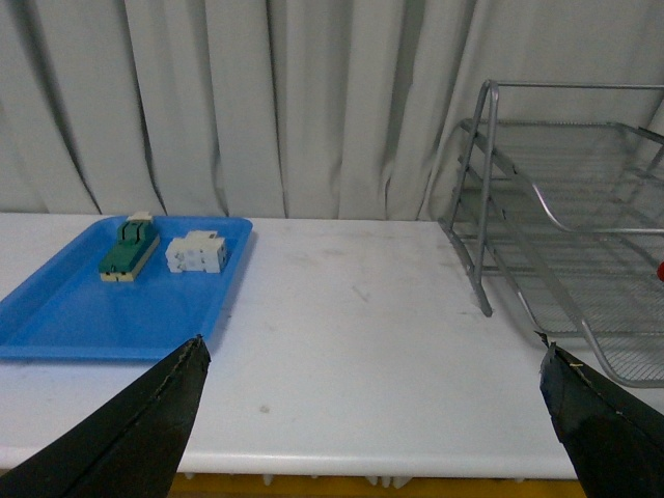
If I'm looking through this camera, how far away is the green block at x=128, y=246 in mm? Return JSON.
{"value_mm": 598}
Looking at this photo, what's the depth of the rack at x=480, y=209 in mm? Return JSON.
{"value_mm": 538}
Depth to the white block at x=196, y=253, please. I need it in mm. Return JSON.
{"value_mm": 581}
